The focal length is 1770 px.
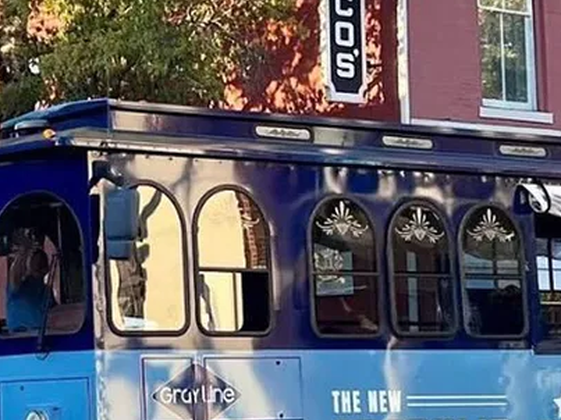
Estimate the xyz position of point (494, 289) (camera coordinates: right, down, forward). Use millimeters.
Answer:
(1623, 606, 13461)

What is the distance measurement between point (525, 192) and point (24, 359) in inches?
167

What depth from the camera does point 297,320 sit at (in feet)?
40.1

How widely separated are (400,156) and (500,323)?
1.52m

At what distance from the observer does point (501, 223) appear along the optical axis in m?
13.6

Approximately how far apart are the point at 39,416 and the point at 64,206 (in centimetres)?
138

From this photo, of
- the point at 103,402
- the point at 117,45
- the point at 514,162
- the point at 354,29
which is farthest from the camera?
the point at 354,29

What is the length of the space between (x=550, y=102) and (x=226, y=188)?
14707 mm

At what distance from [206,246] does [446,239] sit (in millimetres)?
2209

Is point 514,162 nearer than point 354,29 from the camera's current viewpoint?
Yes

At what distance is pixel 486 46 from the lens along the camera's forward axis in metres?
25.6

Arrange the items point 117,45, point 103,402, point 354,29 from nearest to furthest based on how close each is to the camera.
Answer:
point 103,402
point 117,45
point 354,29

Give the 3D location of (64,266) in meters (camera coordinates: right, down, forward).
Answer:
(-1.41, 0.37, 11.58)

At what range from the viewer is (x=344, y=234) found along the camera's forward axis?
12.6 metres

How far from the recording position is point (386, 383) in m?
12.7

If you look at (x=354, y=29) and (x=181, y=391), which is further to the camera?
(x=354, y=29)

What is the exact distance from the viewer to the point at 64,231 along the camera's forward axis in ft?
38.0

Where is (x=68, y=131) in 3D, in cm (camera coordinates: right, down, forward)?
(-139, -52, 1158)

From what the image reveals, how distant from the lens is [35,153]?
11.7m

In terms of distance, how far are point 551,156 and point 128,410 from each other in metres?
4.69

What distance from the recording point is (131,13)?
19487mm

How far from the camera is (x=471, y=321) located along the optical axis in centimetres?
1326
